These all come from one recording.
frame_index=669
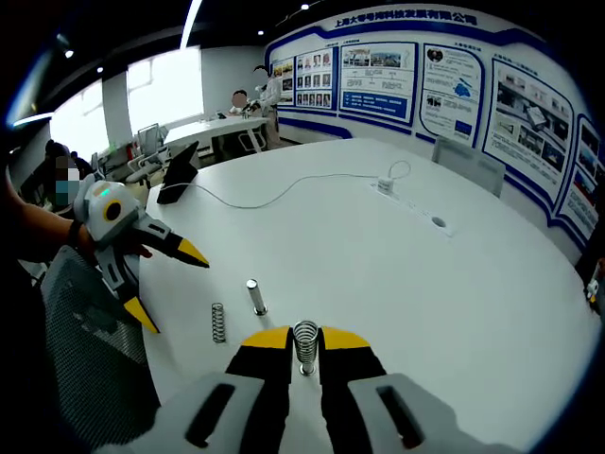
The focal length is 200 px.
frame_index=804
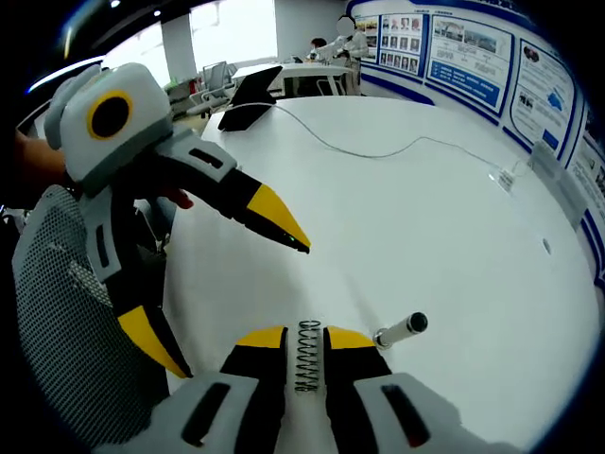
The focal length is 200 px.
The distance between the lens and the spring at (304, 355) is 12.5 cm.
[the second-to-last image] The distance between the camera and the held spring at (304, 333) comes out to 11.3 cm.
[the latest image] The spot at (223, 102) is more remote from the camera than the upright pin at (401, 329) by 167.1 cm.
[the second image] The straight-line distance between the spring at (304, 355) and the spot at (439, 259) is 15.5 cm.
